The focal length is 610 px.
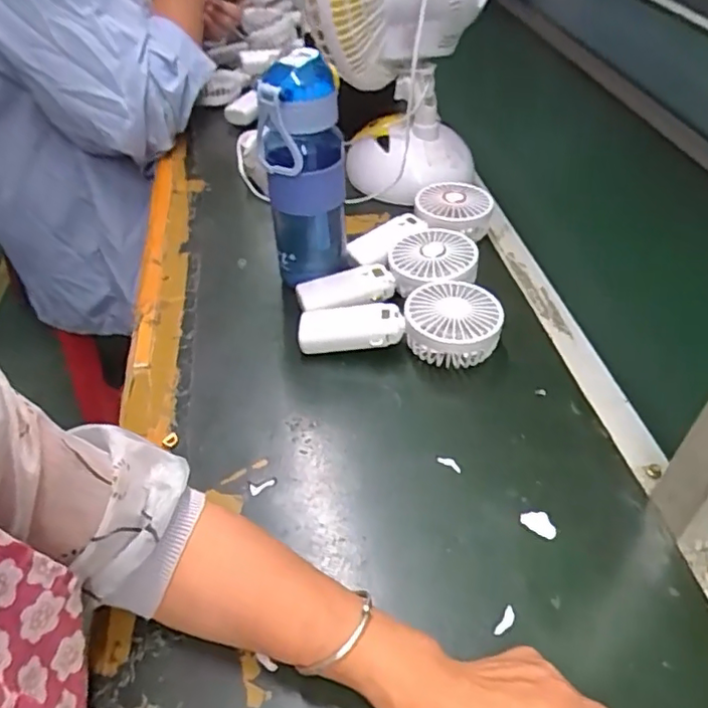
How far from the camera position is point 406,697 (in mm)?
320

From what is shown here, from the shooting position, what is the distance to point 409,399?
1.742 ft

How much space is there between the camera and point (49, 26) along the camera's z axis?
2.476 feet

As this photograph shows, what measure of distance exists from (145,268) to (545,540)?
0.504 m

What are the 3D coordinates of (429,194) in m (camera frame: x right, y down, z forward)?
(0.087, -0.183, 0.697)

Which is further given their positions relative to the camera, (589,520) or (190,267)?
(190,267)

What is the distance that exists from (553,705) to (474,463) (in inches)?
7.52

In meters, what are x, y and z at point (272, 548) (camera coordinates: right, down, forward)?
(-0.052, 0.124, 0.387)

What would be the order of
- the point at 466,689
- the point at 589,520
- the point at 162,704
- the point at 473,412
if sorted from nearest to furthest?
the point at 466,689
the point at 162,704
the point at 589,520
the point at 473,412

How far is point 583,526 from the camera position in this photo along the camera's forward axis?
435mm

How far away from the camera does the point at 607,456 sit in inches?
18.79

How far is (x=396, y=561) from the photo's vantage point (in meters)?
0.425

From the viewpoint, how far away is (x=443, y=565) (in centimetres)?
41.8

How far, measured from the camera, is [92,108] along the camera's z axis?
0.799 metres

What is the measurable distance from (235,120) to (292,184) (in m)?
0.459

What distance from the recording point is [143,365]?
0.565 m

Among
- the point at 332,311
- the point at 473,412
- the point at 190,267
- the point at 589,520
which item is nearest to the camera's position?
the point at 589,520

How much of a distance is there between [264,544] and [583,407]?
29.2cm

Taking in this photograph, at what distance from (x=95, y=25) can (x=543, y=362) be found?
698 mm

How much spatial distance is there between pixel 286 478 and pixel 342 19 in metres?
0.480

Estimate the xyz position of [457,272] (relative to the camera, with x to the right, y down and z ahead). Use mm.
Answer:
(100, -80, 592)

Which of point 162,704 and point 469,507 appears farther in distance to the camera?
point 469,507

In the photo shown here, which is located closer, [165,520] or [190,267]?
[165,520]
